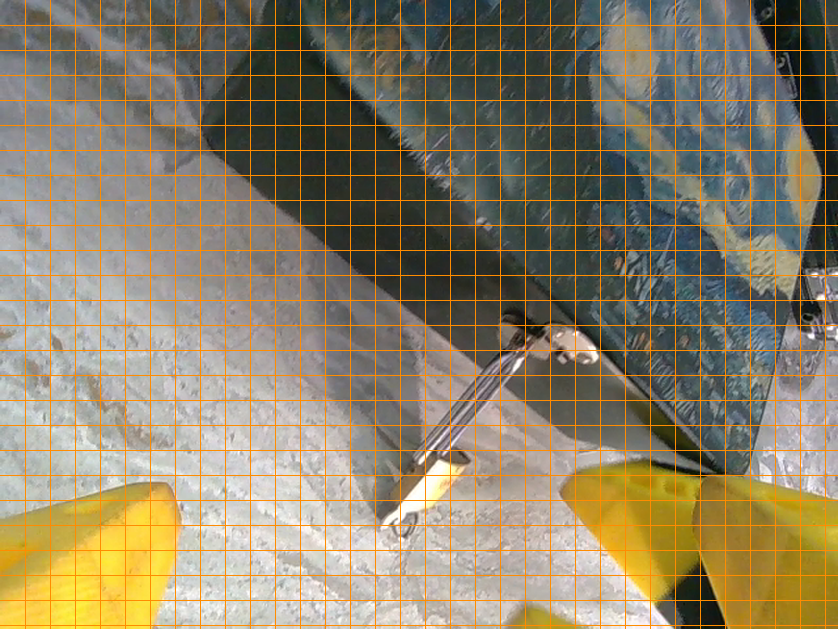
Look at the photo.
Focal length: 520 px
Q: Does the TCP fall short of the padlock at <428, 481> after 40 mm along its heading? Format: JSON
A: {"estimate": true}
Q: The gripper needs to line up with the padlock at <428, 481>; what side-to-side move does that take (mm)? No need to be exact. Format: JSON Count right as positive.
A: {"right_mm": -1}
